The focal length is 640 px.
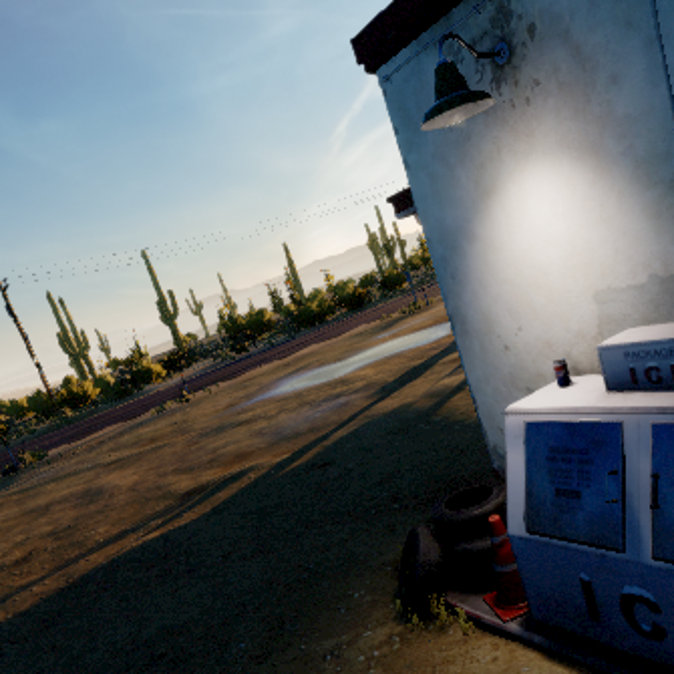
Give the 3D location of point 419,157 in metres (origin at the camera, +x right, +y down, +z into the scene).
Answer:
(0.64, -1.32, 5.11)

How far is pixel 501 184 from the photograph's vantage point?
14.8ft

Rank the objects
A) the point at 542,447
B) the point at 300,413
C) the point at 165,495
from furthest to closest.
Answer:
the point at 300,413 → the point at 165,495 → the point at 542,447

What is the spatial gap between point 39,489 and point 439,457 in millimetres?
13553

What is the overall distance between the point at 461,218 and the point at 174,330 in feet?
197

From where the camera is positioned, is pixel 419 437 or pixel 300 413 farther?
pixel 300 413

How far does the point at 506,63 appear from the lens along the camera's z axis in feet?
13.9

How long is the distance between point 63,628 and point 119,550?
2.28m

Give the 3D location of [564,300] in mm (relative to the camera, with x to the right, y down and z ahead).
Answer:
(1542, -228, 4327)

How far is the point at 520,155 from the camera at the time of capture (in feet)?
14.2

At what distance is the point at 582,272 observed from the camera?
13.6ft

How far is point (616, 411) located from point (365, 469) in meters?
6.59

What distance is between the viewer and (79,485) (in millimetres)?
16695

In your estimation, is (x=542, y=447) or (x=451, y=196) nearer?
(x=542, y=447)

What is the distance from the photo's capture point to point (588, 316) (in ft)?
13.8

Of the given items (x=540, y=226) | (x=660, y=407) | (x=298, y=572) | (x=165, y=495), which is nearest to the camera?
(x=660, y=407)

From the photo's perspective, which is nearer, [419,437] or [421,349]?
[419,437]

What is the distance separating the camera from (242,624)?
20.1 ft

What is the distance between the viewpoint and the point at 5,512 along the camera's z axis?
16.7 meters

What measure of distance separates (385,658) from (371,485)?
4.31 m

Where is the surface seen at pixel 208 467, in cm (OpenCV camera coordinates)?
(-275, 287, 1383)

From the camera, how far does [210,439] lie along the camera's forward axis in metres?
16.9

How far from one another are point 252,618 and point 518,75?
5.22 meters
